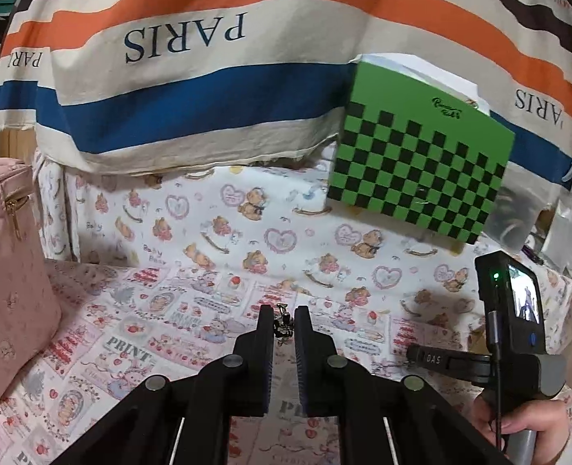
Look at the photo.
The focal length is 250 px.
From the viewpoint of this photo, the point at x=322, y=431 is 5.9 inches away.
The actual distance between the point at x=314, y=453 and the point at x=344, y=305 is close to 7.4 inches.
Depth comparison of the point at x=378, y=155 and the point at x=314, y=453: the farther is the point at x=378, y=155.
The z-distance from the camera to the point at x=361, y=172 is 8.5 inches.
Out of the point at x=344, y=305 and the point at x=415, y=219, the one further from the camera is the point at x=344, y=305.
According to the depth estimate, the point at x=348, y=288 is 11.6 inches from the camera.
